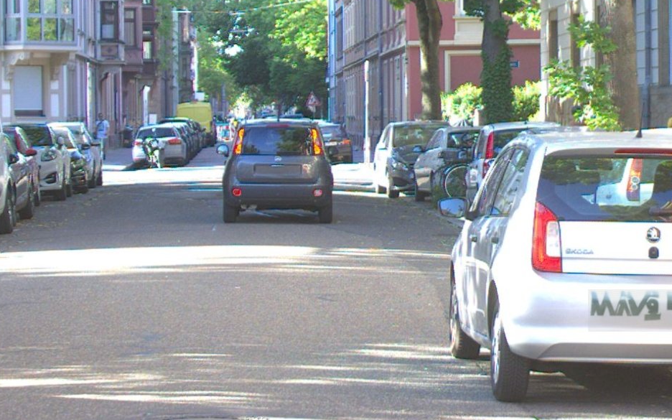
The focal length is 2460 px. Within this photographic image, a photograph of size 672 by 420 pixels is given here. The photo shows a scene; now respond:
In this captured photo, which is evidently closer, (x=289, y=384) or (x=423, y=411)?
(x=423, y=411)

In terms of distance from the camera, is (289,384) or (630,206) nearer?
(630,206)

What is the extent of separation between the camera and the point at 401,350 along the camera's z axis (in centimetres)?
1632

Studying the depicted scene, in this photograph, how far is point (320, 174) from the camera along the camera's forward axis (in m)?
35.3

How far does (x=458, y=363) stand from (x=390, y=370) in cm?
69

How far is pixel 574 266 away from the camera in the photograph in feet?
43.0

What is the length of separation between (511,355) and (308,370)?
1.94 m

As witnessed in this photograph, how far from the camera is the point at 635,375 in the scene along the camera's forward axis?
15.0 metres

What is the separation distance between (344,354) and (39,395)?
2.90 meters

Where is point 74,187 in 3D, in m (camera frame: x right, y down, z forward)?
(-5.00, -0.45, 47.24)

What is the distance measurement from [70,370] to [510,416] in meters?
3.37

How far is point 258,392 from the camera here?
13.8 m

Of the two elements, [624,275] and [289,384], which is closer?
[624,275]

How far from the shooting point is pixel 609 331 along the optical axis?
42.6ft

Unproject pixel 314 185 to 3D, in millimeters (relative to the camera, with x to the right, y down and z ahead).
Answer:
(-309, -344, 35282)

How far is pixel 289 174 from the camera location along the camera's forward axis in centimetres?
3509

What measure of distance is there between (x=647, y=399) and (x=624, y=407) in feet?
1.27

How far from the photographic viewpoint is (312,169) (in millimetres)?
35208

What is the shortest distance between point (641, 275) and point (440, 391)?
4.98 feet

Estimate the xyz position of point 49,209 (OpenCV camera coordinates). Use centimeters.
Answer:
(-460, -2, 3977)

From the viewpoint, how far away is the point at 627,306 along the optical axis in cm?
1273
